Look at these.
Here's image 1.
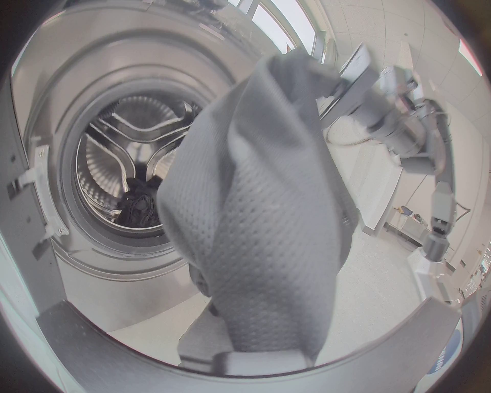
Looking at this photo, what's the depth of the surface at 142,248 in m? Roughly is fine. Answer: about 0.22 metres
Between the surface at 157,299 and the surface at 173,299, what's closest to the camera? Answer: the surface at 157,299
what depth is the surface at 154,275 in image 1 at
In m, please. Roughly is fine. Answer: about 0.24 metres
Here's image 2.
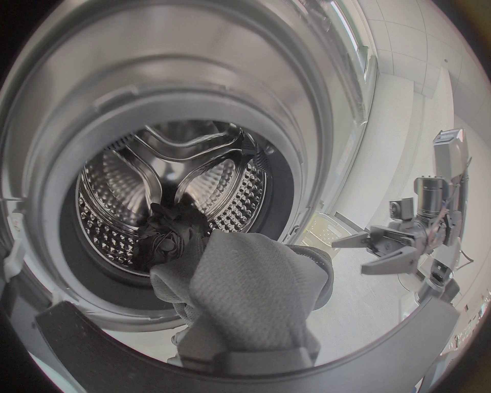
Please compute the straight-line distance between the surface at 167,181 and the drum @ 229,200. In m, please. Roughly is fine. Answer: about 0.23 metres
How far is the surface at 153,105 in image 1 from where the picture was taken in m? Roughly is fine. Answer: about 0.33 metres
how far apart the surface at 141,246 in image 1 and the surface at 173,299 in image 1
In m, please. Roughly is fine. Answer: about 0.25 metres
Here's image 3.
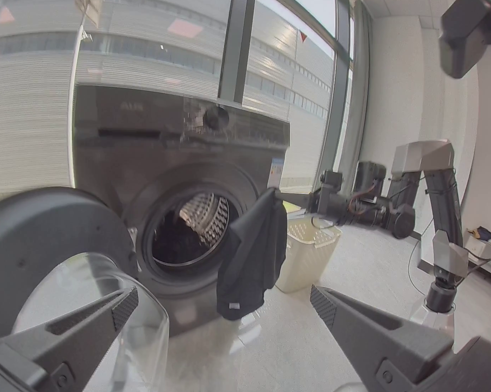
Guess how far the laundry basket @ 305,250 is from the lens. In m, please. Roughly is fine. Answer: about 0.86 metres
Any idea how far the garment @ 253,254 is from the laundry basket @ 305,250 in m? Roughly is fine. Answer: about 0.60 metres
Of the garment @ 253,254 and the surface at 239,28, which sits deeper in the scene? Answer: the surface at 239,28
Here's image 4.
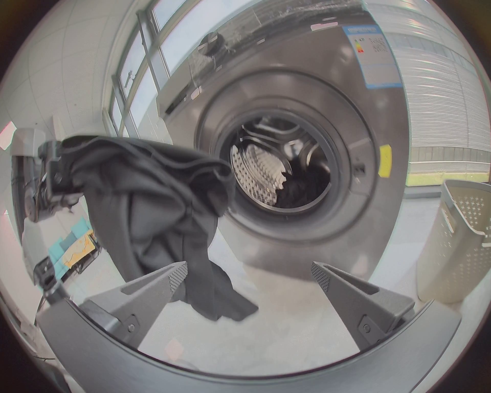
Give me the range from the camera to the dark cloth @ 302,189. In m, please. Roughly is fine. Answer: about 0.42 metres
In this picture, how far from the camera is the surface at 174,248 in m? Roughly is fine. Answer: about 0.14 metres
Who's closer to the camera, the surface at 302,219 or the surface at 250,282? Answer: the surface at 302,219
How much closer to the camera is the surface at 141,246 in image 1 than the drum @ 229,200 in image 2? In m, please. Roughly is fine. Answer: 0.28 metres
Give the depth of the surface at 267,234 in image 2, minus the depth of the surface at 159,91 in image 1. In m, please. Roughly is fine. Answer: 0.12 metres
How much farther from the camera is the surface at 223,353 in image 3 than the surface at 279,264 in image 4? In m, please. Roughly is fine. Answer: 0.10 metres
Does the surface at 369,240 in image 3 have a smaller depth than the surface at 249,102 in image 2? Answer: no
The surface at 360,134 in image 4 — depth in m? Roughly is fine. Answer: about 0.16 metres
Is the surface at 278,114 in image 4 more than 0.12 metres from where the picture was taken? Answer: yes
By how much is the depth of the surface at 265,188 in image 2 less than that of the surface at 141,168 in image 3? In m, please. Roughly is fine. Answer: 0.08 metres
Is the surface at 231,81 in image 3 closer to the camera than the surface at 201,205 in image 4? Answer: no
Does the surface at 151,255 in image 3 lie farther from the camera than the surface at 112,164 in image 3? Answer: yes
